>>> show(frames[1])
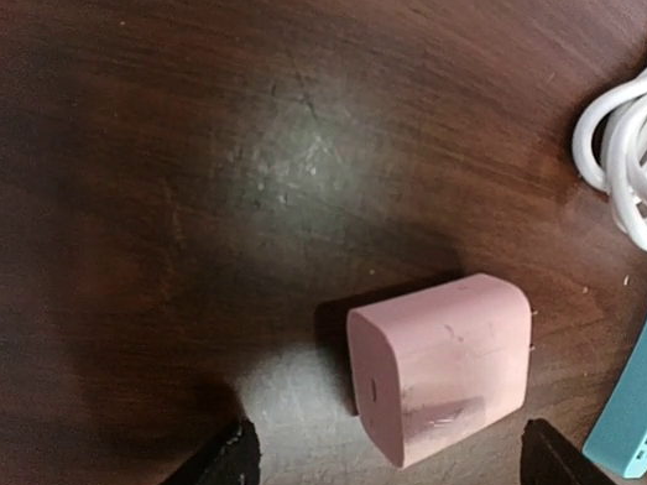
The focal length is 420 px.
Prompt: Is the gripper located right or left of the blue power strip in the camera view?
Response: Left

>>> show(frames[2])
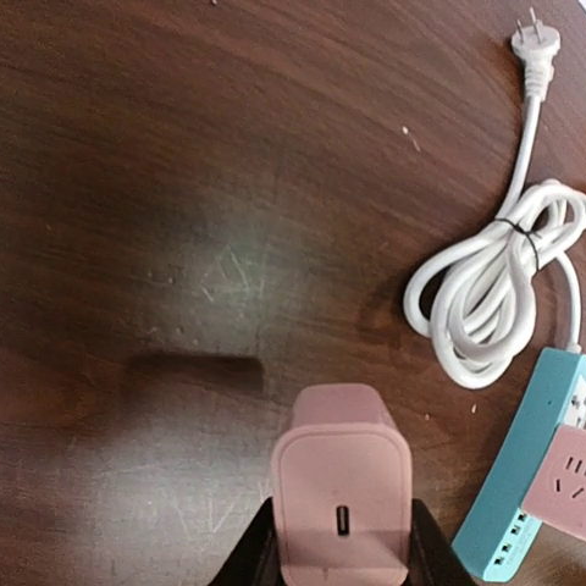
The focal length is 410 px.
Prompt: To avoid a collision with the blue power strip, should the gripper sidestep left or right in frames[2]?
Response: Left

